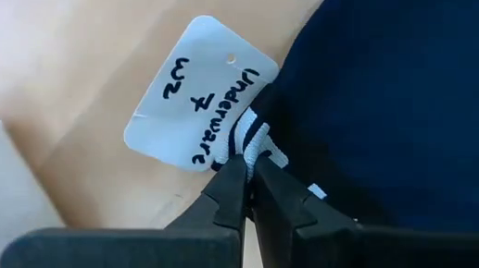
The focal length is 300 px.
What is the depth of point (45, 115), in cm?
11.4
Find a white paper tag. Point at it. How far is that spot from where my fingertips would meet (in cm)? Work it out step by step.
Where the fingertips would meet: pixel (250, 171), depth ≈ 11.0 cm
White paper tag: pixel (200, 93), depth ≈ 10.9 cm
Forward = object depth - fingertip depth = 10.9 - 11.0 = -0.1 cm
Right of the fingertips ≈ -1.8 cm
Down from the fingertips ≈ -2.8 cm
Straight-line distance = sqrt(forward^2 + right^2 + down^2) = sqrt((-0.1)^2 + (-1.8)^2 + (-2.8)^2) = 3.3 cm
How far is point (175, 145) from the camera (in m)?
0.113
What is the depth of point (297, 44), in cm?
10.5
